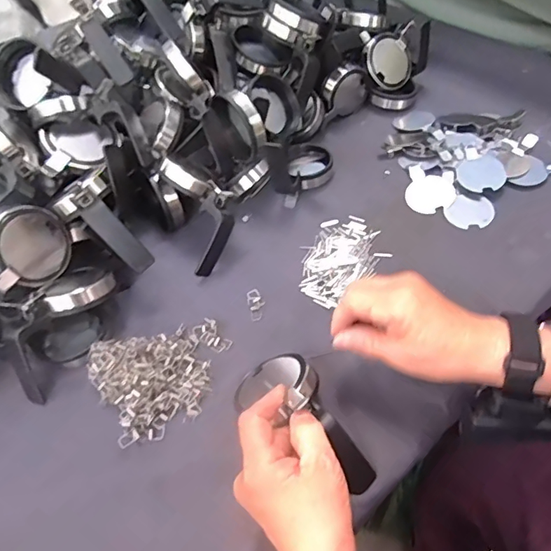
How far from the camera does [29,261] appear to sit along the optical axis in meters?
0.490

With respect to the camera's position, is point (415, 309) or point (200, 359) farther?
point (200, 359)

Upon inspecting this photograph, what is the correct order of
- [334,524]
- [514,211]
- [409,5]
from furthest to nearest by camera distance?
[409,5] > [514,211] > [334,524]

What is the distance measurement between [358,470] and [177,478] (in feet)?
0.471

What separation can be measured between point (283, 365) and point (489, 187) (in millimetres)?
319

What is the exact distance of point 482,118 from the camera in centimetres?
60.9

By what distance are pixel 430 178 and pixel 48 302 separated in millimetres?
419

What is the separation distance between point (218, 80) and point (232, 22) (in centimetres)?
10.3

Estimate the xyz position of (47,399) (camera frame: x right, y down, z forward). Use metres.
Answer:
(-0.197, 0.112, 0.452)

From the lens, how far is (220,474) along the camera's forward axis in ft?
1.225

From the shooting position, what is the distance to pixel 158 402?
42.4 centimetres

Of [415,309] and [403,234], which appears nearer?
[415,309]

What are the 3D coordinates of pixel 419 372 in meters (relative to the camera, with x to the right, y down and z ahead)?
(0.104, 0.071, 0.325)

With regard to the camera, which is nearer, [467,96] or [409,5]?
[467,96]

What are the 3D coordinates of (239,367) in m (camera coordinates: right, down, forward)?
(-0.030, 0.086, 0.440)

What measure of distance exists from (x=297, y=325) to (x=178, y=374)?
4.62 inches

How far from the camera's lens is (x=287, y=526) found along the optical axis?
0.957 ft

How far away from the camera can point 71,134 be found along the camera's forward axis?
53.9 centimetres

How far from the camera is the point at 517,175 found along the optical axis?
0.529 meters

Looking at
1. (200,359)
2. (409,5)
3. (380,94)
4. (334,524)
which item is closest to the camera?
(334,524)

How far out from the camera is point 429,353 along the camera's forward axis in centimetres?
31.5

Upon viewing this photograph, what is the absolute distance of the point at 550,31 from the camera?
70.3 cm

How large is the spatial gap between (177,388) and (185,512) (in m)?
0.105
